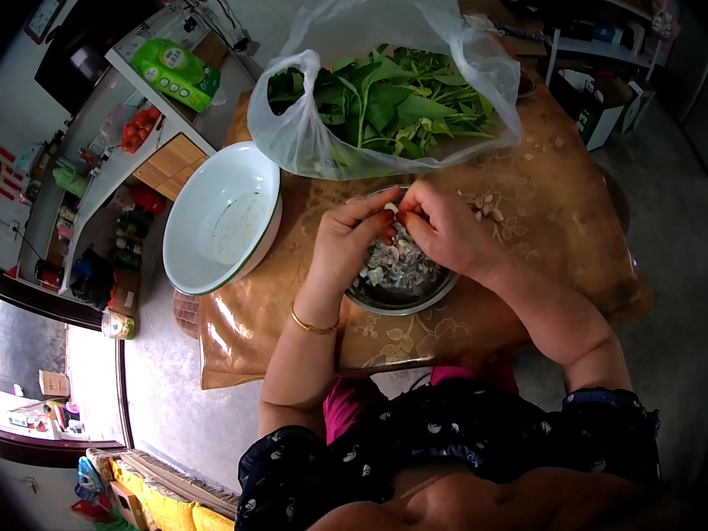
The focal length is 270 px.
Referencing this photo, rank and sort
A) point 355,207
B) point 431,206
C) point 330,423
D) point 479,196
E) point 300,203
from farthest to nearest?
1. point 330,423
2. point 300,203
3. point 479,196
4. point 355,207
5. point 431,206

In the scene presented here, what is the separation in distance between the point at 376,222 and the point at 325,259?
2.61 inches

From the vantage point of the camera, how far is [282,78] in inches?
13.53

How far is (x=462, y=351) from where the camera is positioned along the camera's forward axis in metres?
0.33

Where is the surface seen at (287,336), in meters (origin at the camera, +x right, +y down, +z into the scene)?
(-0.082, 0.087, 0.319)

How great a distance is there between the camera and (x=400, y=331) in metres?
0.36

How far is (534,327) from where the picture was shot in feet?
0.82

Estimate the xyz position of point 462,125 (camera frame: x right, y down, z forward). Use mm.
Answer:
(177, -231, 380)

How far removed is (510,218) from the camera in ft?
1.17

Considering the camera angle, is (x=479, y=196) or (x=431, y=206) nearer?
(x=431, y=206)

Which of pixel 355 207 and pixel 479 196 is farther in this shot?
pixel 479 196

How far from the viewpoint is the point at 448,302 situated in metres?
0.35

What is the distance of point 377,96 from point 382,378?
3.474 feet

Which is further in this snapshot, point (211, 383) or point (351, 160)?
point (211, 383)

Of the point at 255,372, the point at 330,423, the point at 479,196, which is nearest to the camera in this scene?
the point at 479,196

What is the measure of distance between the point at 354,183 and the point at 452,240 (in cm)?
25.9

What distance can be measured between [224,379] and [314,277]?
0.33 meters

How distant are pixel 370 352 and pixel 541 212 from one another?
33.4 centimetres

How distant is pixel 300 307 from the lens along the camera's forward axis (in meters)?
0.31

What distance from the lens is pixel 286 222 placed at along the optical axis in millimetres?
476

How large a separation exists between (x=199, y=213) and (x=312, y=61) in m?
0.48

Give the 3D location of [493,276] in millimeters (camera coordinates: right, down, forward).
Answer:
(137, 11, 245)

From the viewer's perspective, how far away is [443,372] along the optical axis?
502 millimetres
